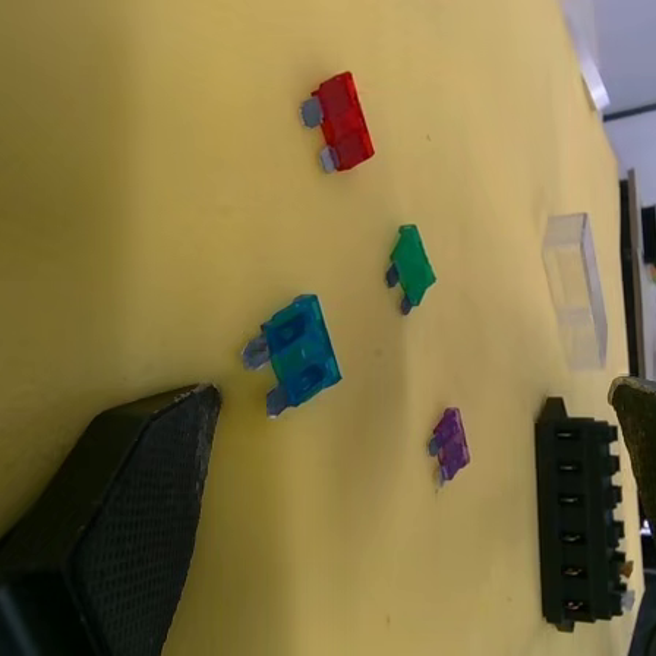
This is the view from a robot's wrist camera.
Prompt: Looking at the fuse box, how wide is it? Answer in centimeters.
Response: 3.4 centimeters.

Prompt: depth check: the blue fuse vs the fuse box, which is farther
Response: The fuse box.

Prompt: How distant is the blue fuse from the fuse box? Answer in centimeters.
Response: 20.4 centimeters.

